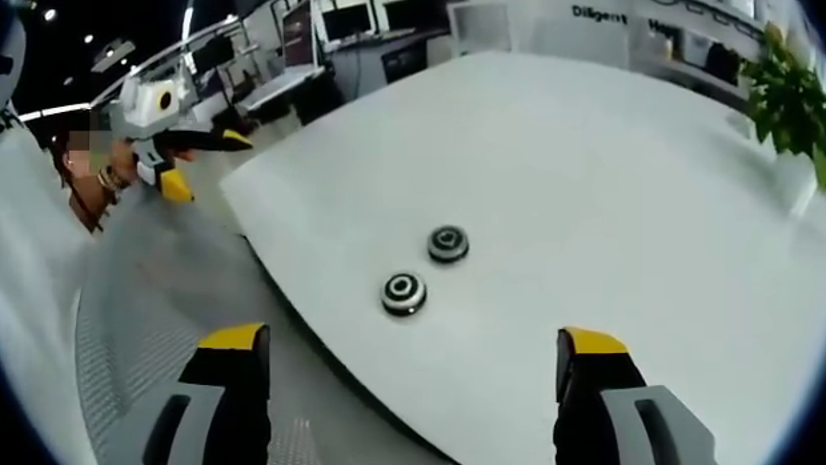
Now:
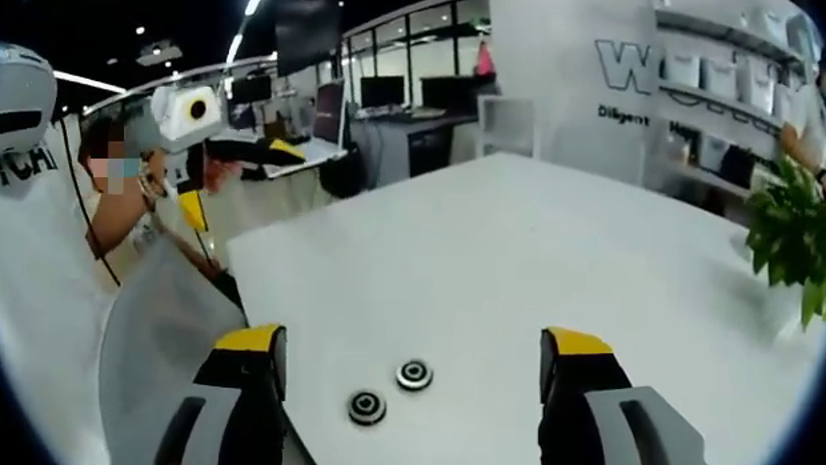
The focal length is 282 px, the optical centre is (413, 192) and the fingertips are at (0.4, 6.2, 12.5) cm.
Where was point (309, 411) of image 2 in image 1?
[337, 311]
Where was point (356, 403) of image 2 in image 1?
[390, 287]
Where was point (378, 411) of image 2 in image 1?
[416, 293]
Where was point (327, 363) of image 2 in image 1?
[346, 256]
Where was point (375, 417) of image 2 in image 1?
[413, 302]
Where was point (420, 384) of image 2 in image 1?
[456, 253]
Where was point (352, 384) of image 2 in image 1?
[380, 270]
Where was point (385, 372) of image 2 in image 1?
[414, 247]
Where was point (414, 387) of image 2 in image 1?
[451, 257]
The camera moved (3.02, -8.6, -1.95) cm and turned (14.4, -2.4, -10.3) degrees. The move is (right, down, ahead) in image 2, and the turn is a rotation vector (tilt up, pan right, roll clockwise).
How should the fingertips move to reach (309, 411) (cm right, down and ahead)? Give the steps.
Same point in image 1: (337, 311)
Lens distortion: too large to triangulate
Estimated depth ~ 23.5 cm
Right of the camera ~ -11.9 cm
Down from the camera ~ 25.1 cm
From the fingertips = (right, down, depth) - fingertips = (-11.9, 25.1, 23.5) - (0.4, 6.2, 12.5) = (-12.3, 18.9, 11.0) cm
Between the fingers? no
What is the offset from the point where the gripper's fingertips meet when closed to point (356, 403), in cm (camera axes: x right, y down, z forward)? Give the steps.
Same point in image 1: (390, 287)
Lens distortion: too large to triangulate
Estimated depth ~ 23.8 cm
Right of the camera ~ -6.2 cm
Down from the camera ~ 22.8 cm
From the fingertips = (right, down, depth) - fingertips = (-6.2, 22.8, 23.8) - (0.4, 6.2, 12.5) = (-6.6, 16.6, 11.3) cm
Between the fingers? no
